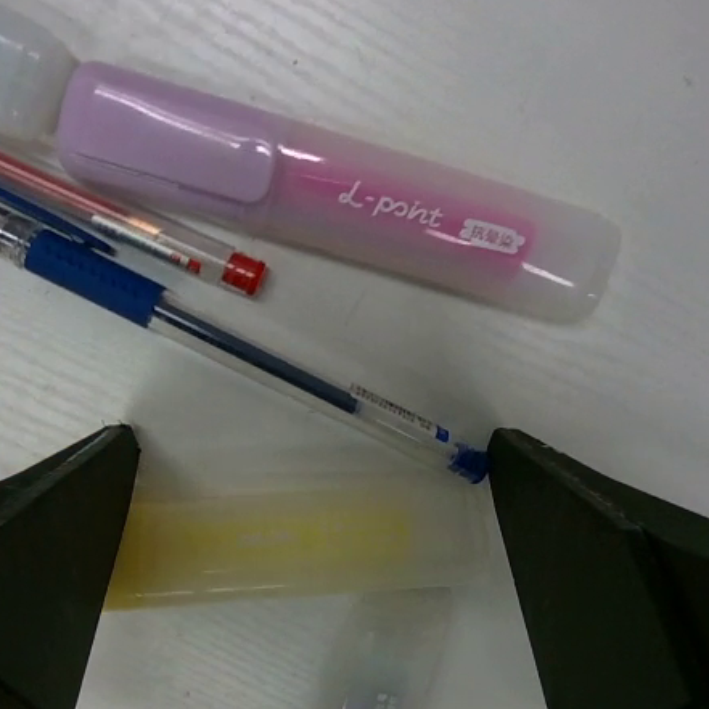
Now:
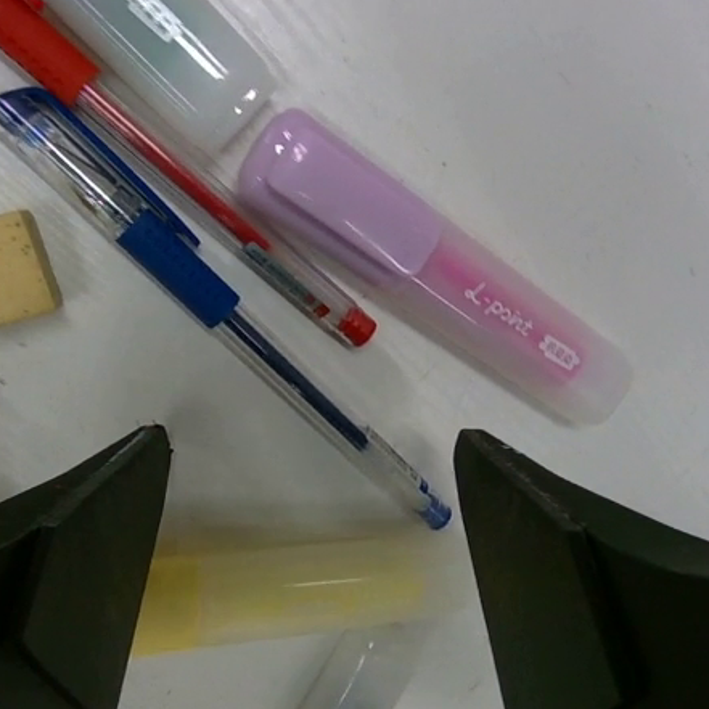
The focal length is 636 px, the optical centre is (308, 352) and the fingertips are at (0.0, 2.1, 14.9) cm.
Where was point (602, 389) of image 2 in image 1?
[580, 263]
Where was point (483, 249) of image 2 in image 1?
[350, 141]
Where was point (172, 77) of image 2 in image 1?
out of view
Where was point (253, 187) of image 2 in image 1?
[72, 158]
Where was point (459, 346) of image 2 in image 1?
[369, 263]
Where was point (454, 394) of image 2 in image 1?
[399, 319]
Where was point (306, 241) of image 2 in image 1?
[149, 197]
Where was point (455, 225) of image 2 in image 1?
[311, 127]
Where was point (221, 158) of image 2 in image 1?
[50, 139]
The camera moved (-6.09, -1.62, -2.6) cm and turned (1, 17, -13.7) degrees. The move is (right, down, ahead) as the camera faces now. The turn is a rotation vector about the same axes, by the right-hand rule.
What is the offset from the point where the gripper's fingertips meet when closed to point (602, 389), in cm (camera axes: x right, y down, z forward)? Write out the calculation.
Same point in image 1: (580, 263)
Lens distortion: small
With the camera's turn undone = (580, 263) rotated by (-1, -17, 13.7) degrees = (389, 321)
Disparity in x = 389 − 602 = -213 px
Pixels from centre = 389 − 308 = 81 px
Depth = (focal length × move right − pixels from centre × move ahead) ÷ disparity = (636 × (-6.09) − 81 × (-2.6)) ÷ (-213) = (-3873.24 − (-210.6)) ÷ (-213) = -3662.64 ÷ (-213) = 17.2 cm
Right of the camera = (x − centre x) × depth ÷ focal length = (602 − 308) × 17.2 ÷ 636 = 8.0 cm
Down from the camera = (y − centre y) × depth ÷ focal length = (389 − 352) × 17.2 ÷ 636 = 1.0 cm
From the fingertips = (right, down, depth) − fingertips = (8.0, 1.0, 17.2) − (0.0, 2.1, 14.9) = (8.0, -1.1, 2.3) cm
Is that point where the fingertips would close? no
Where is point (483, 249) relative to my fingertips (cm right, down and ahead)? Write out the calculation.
Same point in image 1: (350, 141)
Lens distortion: small
With the camera's turn undone = (350, 141) rotated by (-1, -17, 13.7) degrees = (209, 144)
Disparity in x = 209 − 483 = -274 px
Pixels from centre = 209 − 308 = -99 px
Depth = (focal length × move right − pixels from centre × move ahead) ÷ disparity = (636 × (-6.09) − (-99) × (-2.6)) ÷ (-274) = (-3873.24 − 257.4) ÷ (-274) = -4130.64 ÷ (-274) = 15.1 cm
Right of the camera = (x − centre x) × depth ÷ focal length = (483 − 308) × 15.1 ÷ 636 = 4.2 cm
Down from the camera = (y − centre y) × depth ÷ focal length = (249 − 352) × 15.1 ÷ 636 = -2.4 cm
From the fingertips = (right, down, depth) − fingertips = (4.2, -2.4, 15.1) − (0.0, 2.1, 14.9) = (4.2, -4.5, 0.2) cm
Is that point where the fingertips would close? no
